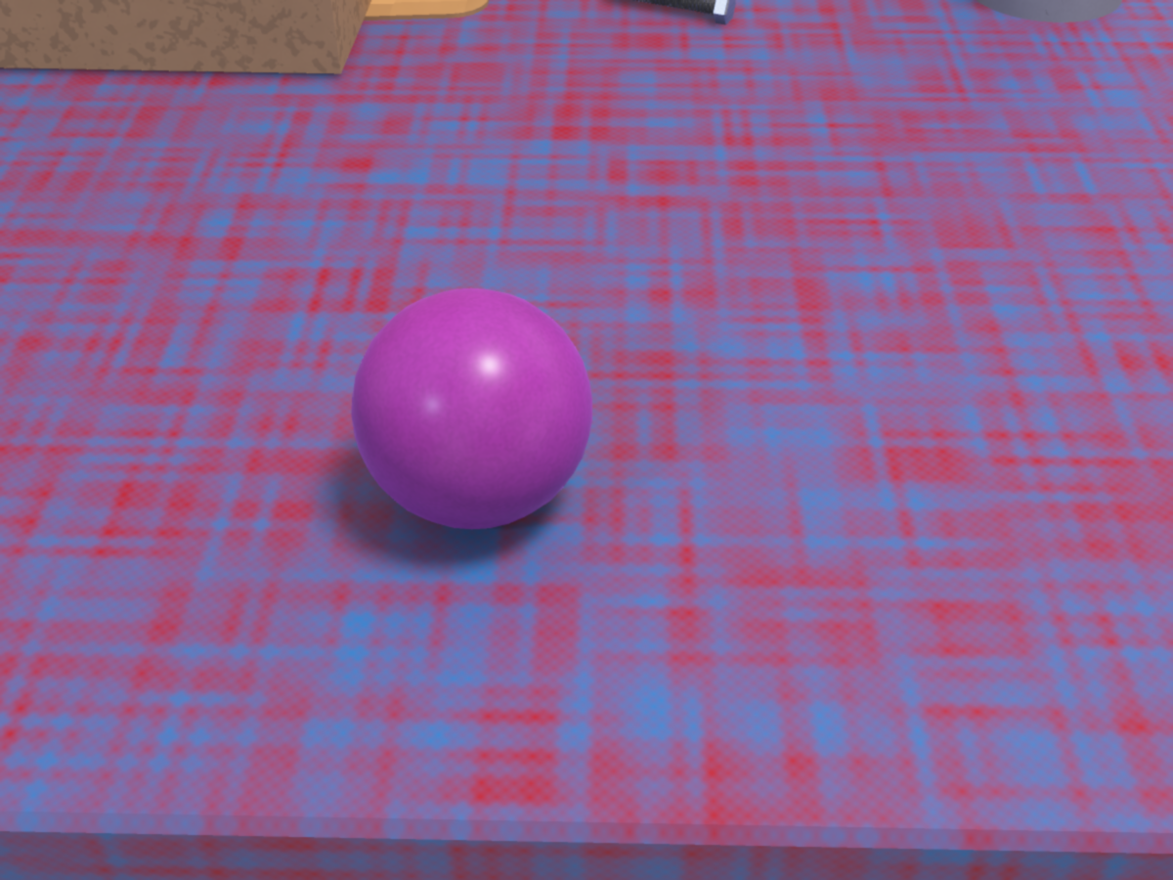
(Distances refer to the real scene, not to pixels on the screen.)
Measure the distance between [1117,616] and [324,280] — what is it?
0.170 m

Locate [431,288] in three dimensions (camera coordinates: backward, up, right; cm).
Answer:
(-29.1, 3.2, -3.3)

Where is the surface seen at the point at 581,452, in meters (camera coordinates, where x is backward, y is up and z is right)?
(-0.225, -0.002, -0.001)

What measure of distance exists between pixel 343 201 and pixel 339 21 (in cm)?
7.0

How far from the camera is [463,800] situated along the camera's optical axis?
19.5 centimetres

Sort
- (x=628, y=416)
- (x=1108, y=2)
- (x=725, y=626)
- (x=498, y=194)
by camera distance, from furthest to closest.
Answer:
(x=1108, y=2)
(x=498, y=194)
(x=628, y=416)
(x=725, y=626)

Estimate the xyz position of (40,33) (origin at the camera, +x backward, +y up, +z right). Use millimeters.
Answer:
(-361, 106, -143)

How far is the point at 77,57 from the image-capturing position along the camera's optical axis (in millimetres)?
365

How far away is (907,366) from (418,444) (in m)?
0.107

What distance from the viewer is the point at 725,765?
19.9 cm

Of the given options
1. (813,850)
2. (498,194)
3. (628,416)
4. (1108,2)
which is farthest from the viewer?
(1108,2)

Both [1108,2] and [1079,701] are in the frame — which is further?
[1108,2]

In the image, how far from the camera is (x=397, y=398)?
0.212 m

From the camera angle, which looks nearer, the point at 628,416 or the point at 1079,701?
the point at 1079,701

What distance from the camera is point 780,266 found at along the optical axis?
0.296 meters

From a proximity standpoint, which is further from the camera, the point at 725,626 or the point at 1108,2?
the point at 1108,2

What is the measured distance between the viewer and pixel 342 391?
26.5 cm

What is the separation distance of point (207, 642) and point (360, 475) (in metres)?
0.043

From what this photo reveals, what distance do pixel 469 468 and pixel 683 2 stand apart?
0.223 meters

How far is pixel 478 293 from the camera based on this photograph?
22.2cm

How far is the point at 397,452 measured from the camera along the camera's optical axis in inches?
8.43

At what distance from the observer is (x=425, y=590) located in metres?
0.226

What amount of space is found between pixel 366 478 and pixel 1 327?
9.3 centimetres
